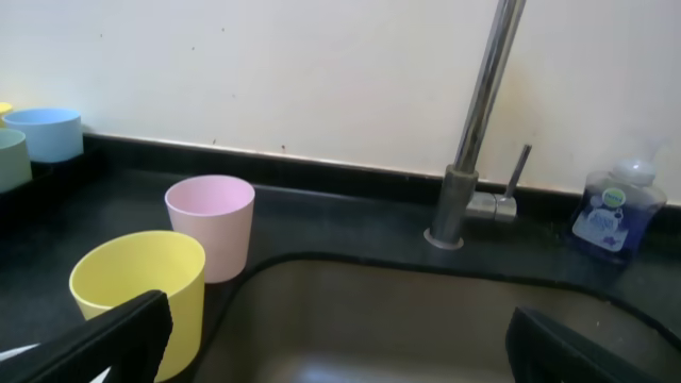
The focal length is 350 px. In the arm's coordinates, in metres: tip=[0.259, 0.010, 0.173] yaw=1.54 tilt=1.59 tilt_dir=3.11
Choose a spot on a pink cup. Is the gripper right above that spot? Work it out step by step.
Pink cup: at (211, 225)
Going straight down, the gripper lands: below the image
Error right in the image ≈ -0.106 m
Error up in the image ≈ 0.178 m
Image right, in the arm's axes = (cos(yaw), sin(yaw)) = (cos(1.54), sin(1.54)) = (0.031, 1.000)
Image up, in the arm's axes = (-sin(yaw), cos(yaw)) = (-1.000, 0.031)
Move = error right * image right + error up * image up = -0.106 * (0.031, 1.000) + 0.178 * (-1.000, 0.031) = (-0.181, -0.100) m
Goal = tip + move = (0.259, 0.010) + (-0.181, -0.100) = (0.078, -0.090) m
Distance to move = sqrt((-0.181)^2 + (-0.100)^2) = 0.207 m
Lined up (within 0.02 m)? 0.207 >= 0.02, so no
